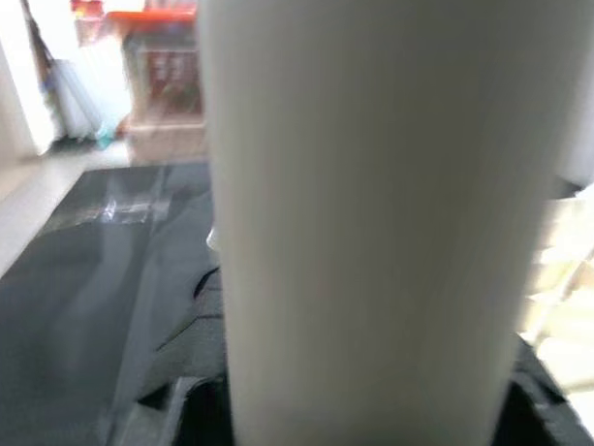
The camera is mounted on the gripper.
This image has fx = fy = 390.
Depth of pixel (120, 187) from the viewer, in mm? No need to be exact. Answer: 613mm
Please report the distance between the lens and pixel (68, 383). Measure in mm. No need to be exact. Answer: 282mm
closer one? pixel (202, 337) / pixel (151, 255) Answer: Pixel (202, 337)
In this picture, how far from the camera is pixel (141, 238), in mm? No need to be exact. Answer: 471mm
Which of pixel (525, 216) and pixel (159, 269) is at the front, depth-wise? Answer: Pixel (525, 216)
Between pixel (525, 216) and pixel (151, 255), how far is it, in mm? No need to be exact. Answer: 431mm
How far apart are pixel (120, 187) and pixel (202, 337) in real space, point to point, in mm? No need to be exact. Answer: 607mm
